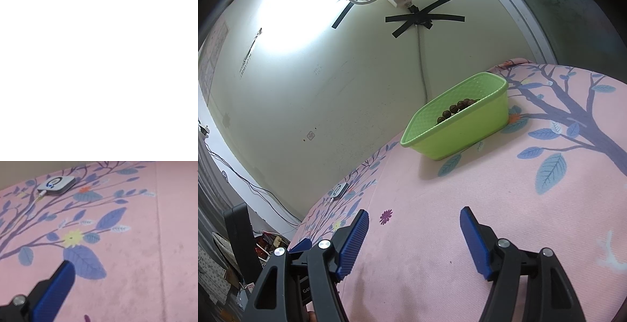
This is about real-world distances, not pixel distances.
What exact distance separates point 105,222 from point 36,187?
0.985ft

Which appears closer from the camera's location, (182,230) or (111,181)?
(182,230)

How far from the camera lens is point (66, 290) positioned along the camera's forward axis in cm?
10.7

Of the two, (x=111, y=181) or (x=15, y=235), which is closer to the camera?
(x=15, y=235)

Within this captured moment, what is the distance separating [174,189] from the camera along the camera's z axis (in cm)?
24.8

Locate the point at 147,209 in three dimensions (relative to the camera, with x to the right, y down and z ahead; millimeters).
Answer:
(65, -43, 232)

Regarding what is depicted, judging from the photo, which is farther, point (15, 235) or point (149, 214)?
point (15, 235)

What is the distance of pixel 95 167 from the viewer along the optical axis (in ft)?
1.368

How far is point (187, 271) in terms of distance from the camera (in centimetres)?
14.9

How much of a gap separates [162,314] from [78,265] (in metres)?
0.107

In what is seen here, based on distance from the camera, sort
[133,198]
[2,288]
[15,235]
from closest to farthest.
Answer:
1. [2,288]
2. [133,198]
3. [15,235]

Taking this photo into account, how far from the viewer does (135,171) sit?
1.098 feet

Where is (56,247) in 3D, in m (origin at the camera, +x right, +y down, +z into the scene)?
(-0.059, 0.009, 0.237)

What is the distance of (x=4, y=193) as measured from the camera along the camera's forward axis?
0.510 meters

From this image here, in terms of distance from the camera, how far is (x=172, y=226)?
195mm

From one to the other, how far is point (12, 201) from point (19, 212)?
0.340 feet

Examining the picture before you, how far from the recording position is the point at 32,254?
0.800ft

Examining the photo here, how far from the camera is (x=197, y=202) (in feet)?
0.690

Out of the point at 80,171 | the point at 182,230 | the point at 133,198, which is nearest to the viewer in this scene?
the point at 182,230

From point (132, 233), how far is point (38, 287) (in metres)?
0.145

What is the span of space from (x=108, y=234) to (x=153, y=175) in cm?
16.5

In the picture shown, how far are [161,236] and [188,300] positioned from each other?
3.28 inches

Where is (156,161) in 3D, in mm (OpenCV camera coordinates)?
(124, -180, 352)
